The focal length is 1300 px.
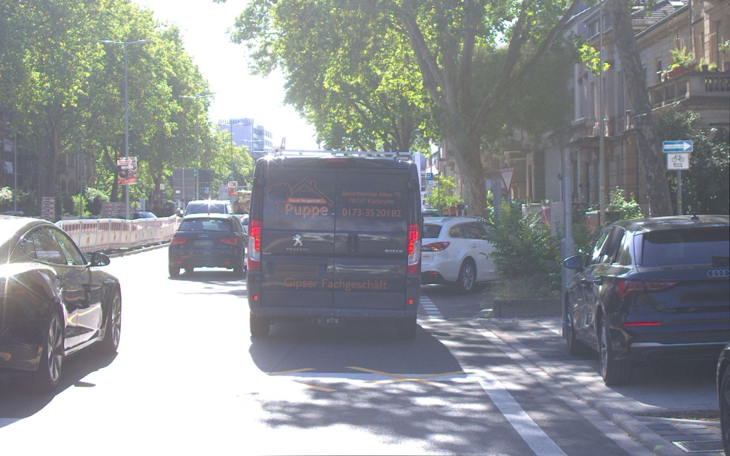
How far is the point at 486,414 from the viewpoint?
9870 millimetres

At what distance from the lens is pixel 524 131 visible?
39010 mm

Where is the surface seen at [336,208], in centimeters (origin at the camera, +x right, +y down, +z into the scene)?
(-29, -17, 1465)

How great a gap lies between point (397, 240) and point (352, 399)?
4.35 meters

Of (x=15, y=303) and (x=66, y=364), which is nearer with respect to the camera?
(x=15, y=303)

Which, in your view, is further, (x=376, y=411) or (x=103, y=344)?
(x=103, y=344)

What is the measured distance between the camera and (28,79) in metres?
72.5

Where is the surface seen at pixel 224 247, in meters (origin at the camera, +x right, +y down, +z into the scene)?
(-3.04, 0.53, 28.64)

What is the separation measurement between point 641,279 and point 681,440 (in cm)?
223

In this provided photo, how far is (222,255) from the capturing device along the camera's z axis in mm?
28582

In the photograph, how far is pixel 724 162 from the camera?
35.9m

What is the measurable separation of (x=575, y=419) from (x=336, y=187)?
5.63 meters

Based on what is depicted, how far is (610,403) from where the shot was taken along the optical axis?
33.8ft

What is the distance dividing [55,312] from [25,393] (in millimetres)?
830

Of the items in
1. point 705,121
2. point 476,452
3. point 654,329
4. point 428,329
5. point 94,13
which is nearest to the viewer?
point 476,452

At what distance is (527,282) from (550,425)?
429 inches

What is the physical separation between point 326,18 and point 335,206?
27.7m

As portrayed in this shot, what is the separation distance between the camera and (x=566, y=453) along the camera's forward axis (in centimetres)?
824

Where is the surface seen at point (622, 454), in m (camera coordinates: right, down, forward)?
(1.66, 1.46, 8.29)

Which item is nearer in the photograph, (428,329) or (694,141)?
(428,329)

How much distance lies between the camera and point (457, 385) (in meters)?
11.6

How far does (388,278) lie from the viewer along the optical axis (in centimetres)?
1462

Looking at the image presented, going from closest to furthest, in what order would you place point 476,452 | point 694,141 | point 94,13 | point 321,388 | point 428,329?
point 476,452 < point 321,388 < point 428,329 < point 694,141 < point 94,13
